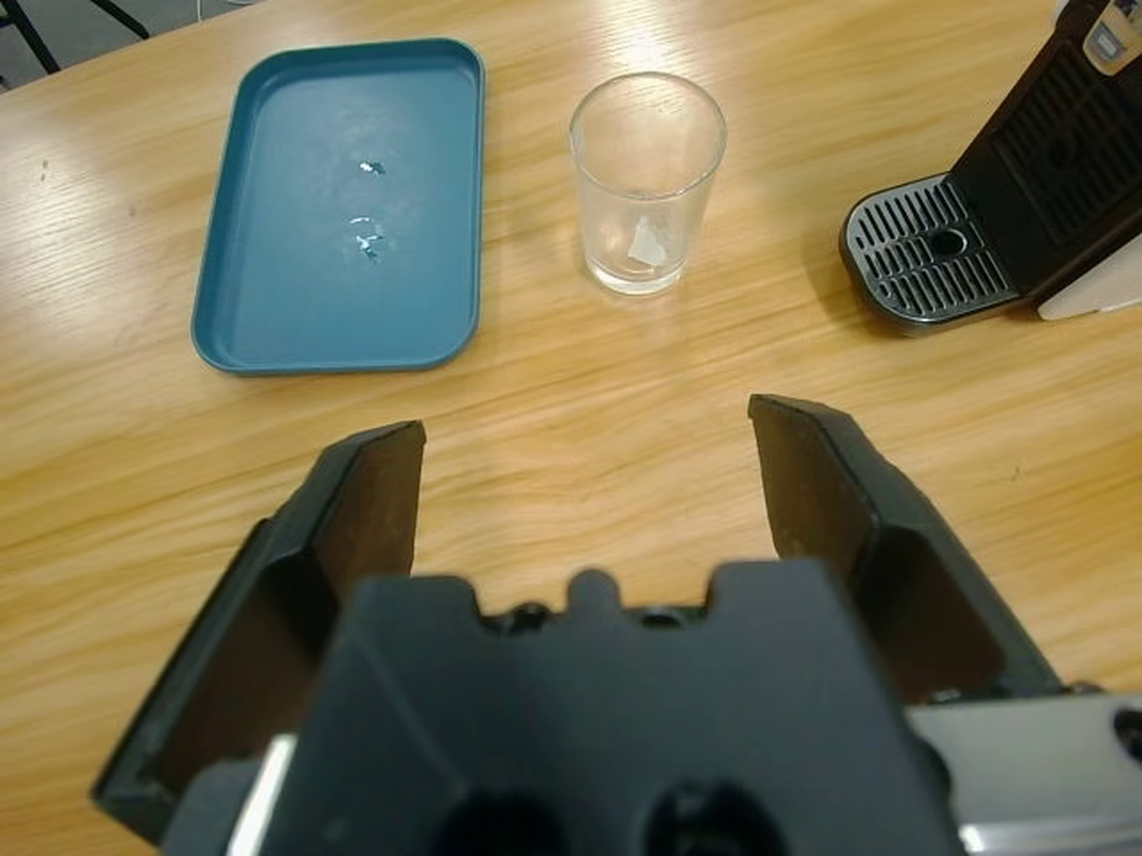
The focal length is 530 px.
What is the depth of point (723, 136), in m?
0.24
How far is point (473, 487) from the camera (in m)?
0.29
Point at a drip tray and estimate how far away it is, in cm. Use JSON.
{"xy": [921, 263], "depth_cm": 28.3}
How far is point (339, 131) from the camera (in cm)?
35.1
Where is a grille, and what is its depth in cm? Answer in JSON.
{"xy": [1067, 143], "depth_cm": 22.4}
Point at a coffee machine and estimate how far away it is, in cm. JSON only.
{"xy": [1032, 222], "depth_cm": 25.5}
